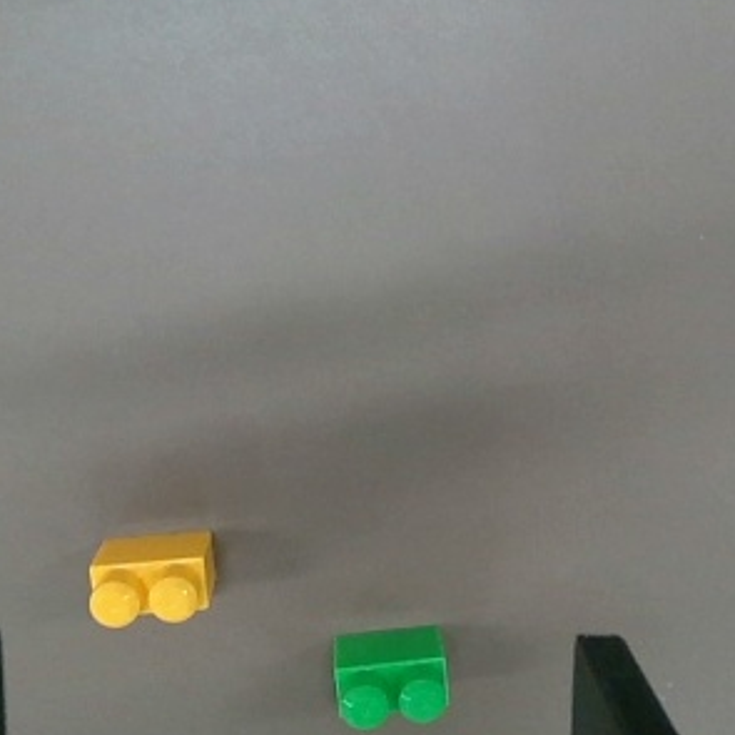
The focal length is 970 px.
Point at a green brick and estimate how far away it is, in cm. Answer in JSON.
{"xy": [387, 671], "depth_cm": 54.1}
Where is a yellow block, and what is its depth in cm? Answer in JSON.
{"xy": [160, 576], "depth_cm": 52.1}
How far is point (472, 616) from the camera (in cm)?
57.9
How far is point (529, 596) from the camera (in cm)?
57.8
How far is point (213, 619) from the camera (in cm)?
57.3
